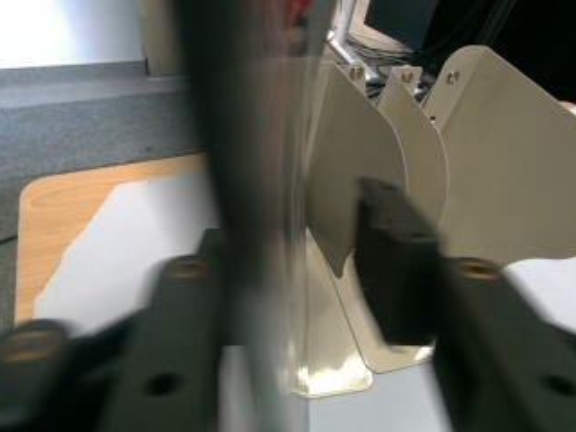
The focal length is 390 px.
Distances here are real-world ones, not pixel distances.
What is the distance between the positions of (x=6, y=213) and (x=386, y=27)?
1.86m

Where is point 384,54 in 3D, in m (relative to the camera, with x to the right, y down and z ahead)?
(0.524, -0.878, 2.128)

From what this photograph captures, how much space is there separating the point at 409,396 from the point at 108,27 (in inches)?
67.35

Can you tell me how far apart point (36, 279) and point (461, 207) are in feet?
1.08

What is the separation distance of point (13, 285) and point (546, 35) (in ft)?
6.07

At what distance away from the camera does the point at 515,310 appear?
6.5cm

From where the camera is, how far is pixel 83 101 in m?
1.52

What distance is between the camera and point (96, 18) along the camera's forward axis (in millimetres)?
1479

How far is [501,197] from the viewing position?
0.26 m

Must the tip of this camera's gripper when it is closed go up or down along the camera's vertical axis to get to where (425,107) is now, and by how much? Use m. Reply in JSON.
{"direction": "up", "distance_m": 0.082}

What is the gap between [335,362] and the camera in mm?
274

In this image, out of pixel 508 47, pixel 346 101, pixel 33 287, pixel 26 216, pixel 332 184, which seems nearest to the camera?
pixel 346 101

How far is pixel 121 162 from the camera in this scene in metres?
1.32

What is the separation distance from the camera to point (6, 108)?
4.677 ft

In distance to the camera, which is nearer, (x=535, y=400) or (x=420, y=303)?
(x=535, y=400)

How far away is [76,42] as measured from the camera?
150.1 centimetres

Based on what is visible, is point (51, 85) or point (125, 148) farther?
point (51, 85)

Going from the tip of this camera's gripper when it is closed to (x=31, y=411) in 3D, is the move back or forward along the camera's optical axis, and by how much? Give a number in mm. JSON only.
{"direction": "back", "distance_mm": 63}

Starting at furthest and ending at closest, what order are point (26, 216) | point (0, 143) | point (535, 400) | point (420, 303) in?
point (0, 143) → point (26, 216) → point (420, 303) → point (535, 400)

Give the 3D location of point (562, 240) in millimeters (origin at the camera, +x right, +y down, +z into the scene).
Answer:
(153, 14, 217)

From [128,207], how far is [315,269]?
17.5 centimetres

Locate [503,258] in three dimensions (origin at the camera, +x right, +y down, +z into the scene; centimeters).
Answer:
(14.2, 2.8, 25.8)

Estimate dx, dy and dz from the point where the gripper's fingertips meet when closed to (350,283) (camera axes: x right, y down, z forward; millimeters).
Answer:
(42, 53, 208)

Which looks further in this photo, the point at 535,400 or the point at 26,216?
the point at 26,216

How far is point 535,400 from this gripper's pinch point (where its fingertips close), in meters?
0.07

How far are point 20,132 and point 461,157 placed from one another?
4.995 ft

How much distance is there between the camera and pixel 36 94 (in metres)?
1.50
